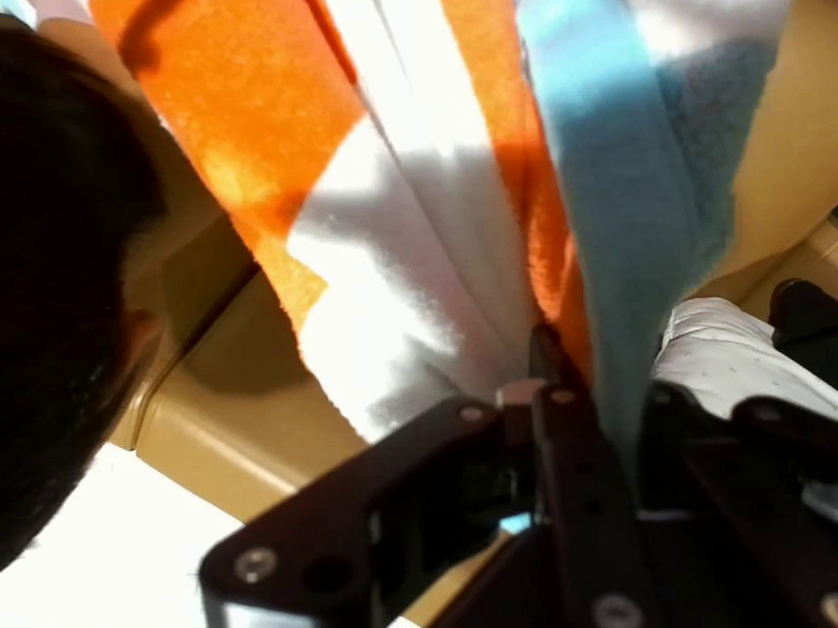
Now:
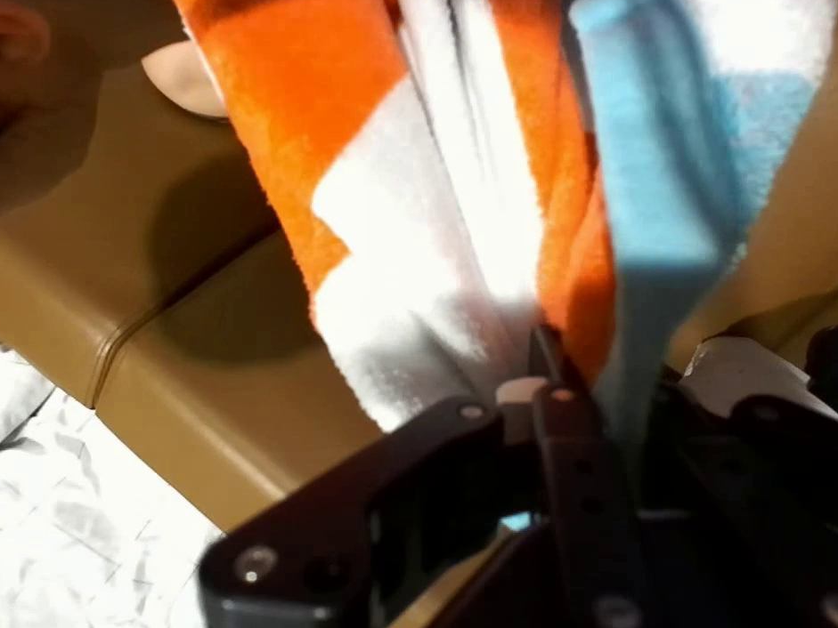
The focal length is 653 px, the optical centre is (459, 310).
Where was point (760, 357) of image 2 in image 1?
[729, 315]
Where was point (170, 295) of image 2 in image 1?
[185, 343]
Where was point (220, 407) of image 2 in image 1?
[253, 438]
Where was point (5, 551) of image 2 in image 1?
[55, 562]
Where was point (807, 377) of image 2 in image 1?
[771, 329]
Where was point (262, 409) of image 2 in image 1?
[290, 433]
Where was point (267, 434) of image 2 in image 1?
[300, 455]
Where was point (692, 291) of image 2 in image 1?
moved
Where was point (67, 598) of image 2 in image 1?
[122, 595]
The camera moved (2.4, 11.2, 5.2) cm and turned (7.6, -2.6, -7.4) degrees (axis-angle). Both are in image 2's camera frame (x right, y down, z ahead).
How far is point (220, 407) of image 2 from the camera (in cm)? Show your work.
In image 1: (253, 438)
Lens distortion: small
Without the rotation = (253, 438) rotated by (-7.6, 2.6, 7.4) degrees = (258, 501)
Disparity in y = 501 - 407 = 94 px
Pixels from centre = 501 - 310 = 191 px
Depth = (focal length * move down - pixels from centre * move ahead) / disparity = (653 * 11.2 - 191 * 5.2) / 94 = (7313.6 - 993.2) / 94 = 6320.4 / 94 = 67.2 cm
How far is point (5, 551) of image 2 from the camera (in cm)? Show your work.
In image 1: (55, 562)
Lens distortion: small
Without the rotation = (55, 562) rotated by (-7.6, 2.6, 7.4) degrees = (38, 603)
Disparity in y = 603 - 551 = 52 px
Pixels from centre = 603 - 310 = 293 px
Depth = (focal length * move down - pixels from centre * move ahead) / disparity = (653 * 11.2 - 293 * 5.2) / 52 = (7313.6 - 1523.6) / 52 = 5790 / 52 = 111.3 cm
